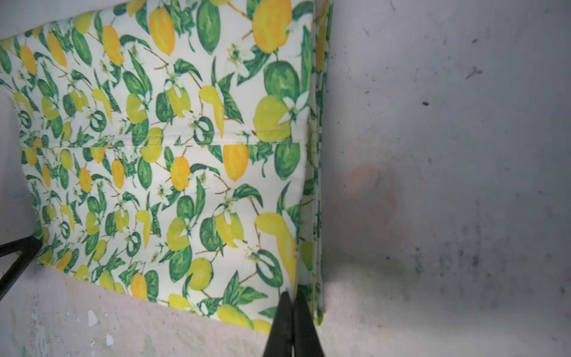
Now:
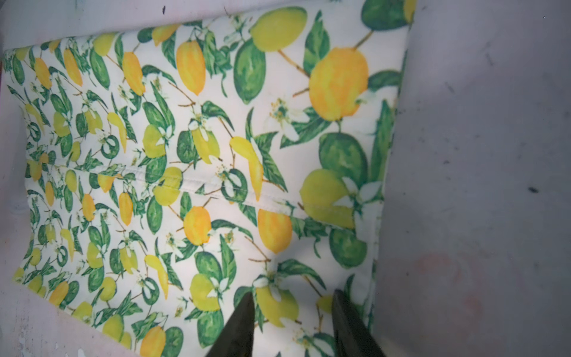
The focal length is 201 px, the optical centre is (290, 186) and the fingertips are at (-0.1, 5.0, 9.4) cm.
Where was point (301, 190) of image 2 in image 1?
[254, 118]
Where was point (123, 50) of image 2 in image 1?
[102, 24]
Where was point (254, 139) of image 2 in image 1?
[218, 84]
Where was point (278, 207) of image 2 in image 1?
[237, 138]
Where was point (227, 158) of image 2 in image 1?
[196, 109]
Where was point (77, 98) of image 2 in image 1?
[62, 80]
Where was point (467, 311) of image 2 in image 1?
[385, 205]
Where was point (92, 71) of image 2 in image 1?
[75, 50]
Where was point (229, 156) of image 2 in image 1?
[198, 106]
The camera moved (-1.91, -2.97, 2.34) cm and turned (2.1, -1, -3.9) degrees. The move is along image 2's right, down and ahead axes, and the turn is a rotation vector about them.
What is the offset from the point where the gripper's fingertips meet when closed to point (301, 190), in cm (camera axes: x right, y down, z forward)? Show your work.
In image 1: (254, 118)
Lens distortion: small, but non-square pixels can throw off triangulation
Depth ≈ 9.3 cm
Right of the camera = (x − centre x) × depth / focal length = (301 − 290) × 9.3 / 201 = 0.5 cm
Down from the camera = (y − centre y) × depth / focal length = (190 − 186) × 9.3 / 201 = 0.2 cm
From the fingertips = (right, down, depth) − fingertips = (0.5, 0.2, 9.3) − (-0.1, 5.0, 9.4) = (0.6, -4.8, -0.1) cm
Between the fingers? no
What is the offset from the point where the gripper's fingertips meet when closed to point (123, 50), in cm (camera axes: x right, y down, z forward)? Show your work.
In image 1: (102, 24)
Lens distortion: small, but non-square pixels can throw off triangulation
Depth ≈ 12.5 cm
Right of the camera ≈ -10.4 cm
Down from the camera ≈ -7.9 cm
From the fingertips = (right, down, depth) − fingertips = (-10.4, -7.9, 12.5) − (-0.1, 5.0, 9.4) = (-10.3, -12.9, 3.1) cm
Between the fingers? no
